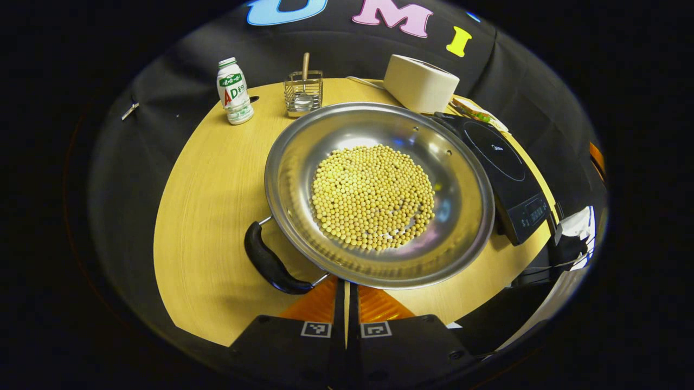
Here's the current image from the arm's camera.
Relative to the camera, the spot at pixel x=257, y=303 sits at a depth of 146 millimetres.
Depth-wise, of the spot at pixel x=473, y=134 and the small bottle at pixel x=234, y=91, the nearer is the small bottle at pixel x=234, y=91.
The z-distance from the camera to the spot at pixel x=263, y=145 is 278 millimetres.
Measured from the camera, the spot at pixel x=233, y=291 is 147 millimetres away.
Seen from the camera, the spot at pixel x=212, y=241 lies at a depth of 175 millimetres.
From where the picture was taken, the spot at pixel x=492, y=235 is about 225 millimetres away.
From the viewpoint of this photo, the spot at pixel x=310, y=296 is 102 millimetres away.
The direct distance between the spot at pixel x=233, y=291 and the small bottle at pixel x=234, y=91 works out to 395 millimetres.
